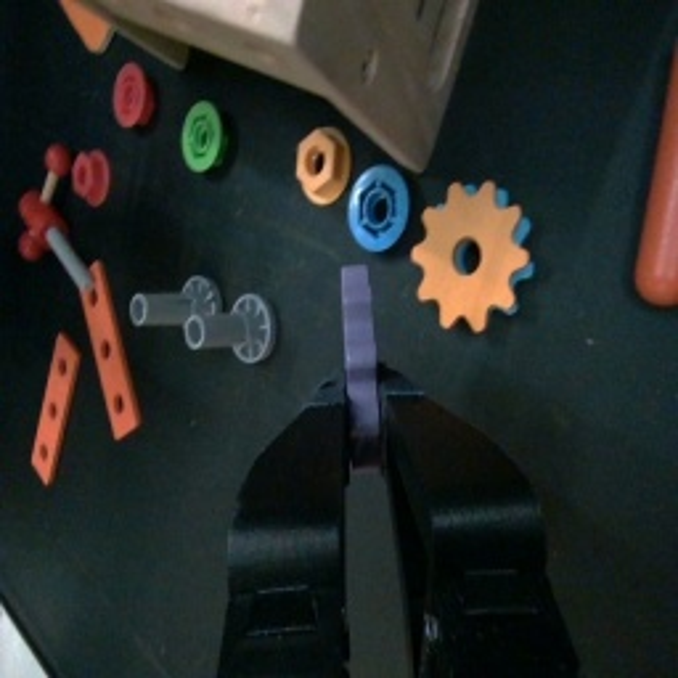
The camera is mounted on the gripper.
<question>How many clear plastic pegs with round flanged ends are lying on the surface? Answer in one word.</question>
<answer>Two</answer>
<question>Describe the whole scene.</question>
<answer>A black gripper reaches over a dark surface scattered with colourful toy construction parts. There are gears, round nut-like pieces, clear pegs and orange strips with holes, and part of a wooden object shows at the top.</answer>
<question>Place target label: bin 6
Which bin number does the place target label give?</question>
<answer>Bin 6</answer>
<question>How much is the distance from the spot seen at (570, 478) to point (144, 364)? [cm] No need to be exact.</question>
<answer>around 29 cm</answer>
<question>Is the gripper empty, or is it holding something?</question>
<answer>The gripper is holding a thin purple piece between its jaws.</answer>
